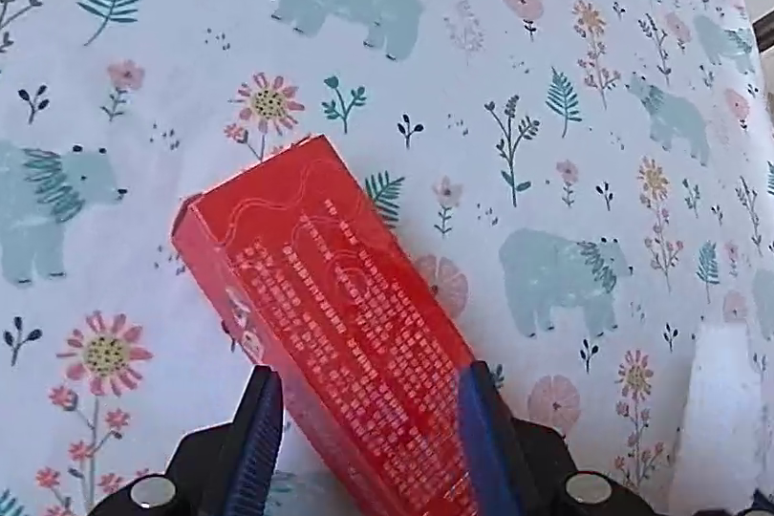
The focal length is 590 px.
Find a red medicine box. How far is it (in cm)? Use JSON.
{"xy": [290, 250], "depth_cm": 13.3}
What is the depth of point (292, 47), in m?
0.179
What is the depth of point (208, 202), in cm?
12.8
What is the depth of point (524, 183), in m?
0.206
